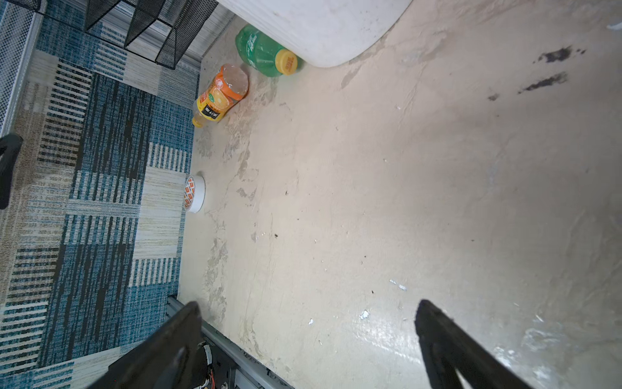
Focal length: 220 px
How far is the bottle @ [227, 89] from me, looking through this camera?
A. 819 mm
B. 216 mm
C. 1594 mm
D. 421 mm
D. 421 mm
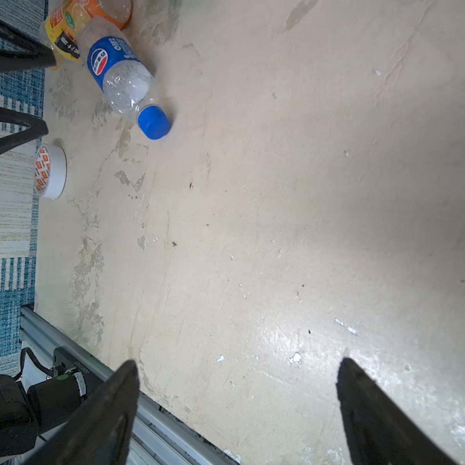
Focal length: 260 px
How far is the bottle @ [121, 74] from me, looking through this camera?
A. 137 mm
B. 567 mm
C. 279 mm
C. 279 mm
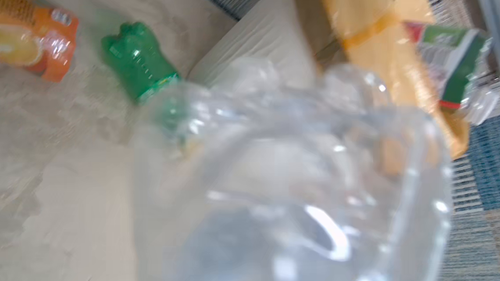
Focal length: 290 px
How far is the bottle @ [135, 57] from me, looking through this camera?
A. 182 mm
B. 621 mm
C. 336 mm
C. 336 mm
